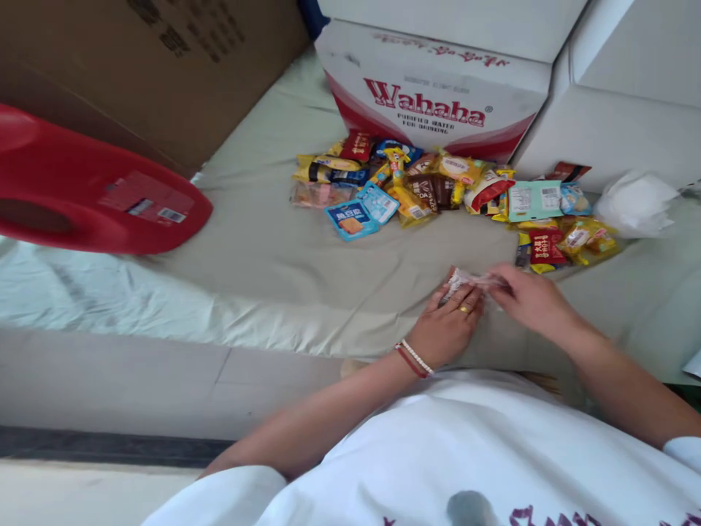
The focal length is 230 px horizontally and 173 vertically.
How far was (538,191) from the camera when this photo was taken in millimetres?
336

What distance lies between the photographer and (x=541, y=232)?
1.114 feet

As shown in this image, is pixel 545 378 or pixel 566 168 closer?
pixel 566 168

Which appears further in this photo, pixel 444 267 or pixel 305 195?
pixel 305 195

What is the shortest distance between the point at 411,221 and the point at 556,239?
0.887ft

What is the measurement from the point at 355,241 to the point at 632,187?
0.532m

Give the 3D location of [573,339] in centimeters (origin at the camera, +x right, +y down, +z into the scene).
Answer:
(22.5, 11.0, 17.8)

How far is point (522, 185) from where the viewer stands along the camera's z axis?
0.349 meters

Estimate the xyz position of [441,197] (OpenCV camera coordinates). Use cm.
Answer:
(16.3, -16.7, 41.1)

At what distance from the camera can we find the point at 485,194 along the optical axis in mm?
357

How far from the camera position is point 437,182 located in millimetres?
404

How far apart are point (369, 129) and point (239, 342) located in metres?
0.533

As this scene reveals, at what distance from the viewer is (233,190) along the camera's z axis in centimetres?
53.1

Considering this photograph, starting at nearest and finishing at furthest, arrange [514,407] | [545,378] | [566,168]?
[514,407], [566,168], [545,378]

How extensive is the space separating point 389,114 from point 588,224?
0.443 metres

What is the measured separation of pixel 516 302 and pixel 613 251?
0.318 metres

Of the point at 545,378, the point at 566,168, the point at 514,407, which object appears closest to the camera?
the point at 514,407

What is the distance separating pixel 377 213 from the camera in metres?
0.446

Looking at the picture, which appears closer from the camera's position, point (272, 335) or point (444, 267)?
point (444, 267)

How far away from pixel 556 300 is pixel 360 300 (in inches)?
11.63

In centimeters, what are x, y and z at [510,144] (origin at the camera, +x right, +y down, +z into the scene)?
(27.3, -28.9, 34.8)

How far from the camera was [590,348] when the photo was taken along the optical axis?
16.9 centimetres

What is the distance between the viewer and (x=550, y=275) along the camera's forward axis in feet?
1.059
